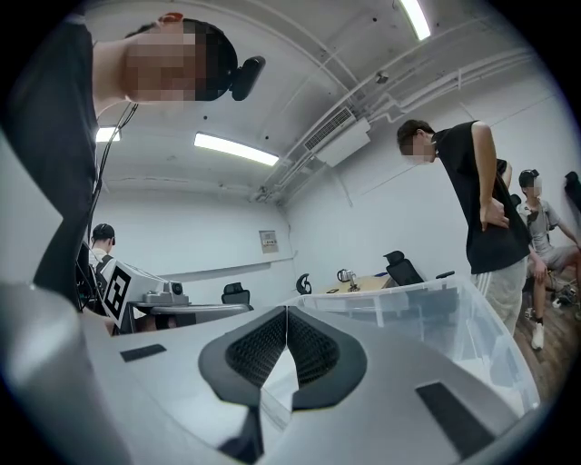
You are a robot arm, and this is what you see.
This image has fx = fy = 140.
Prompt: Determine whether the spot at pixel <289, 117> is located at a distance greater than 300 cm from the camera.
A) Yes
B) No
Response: B

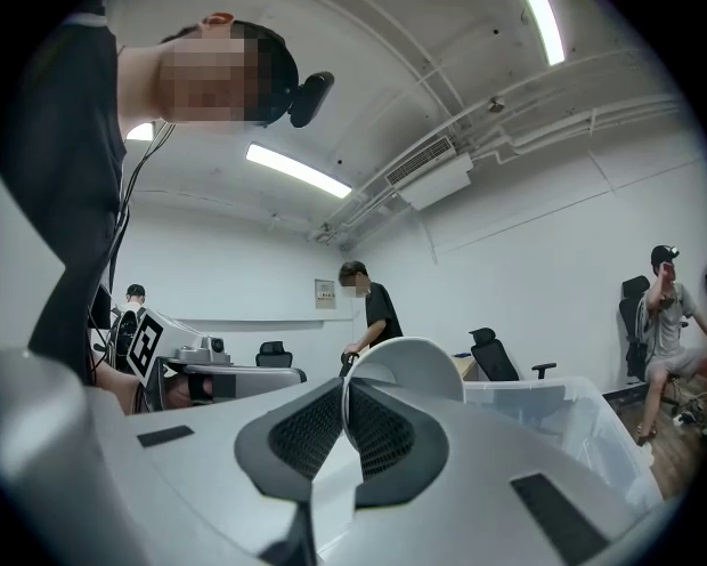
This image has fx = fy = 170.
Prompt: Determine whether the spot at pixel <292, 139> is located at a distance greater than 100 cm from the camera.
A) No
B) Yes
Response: B

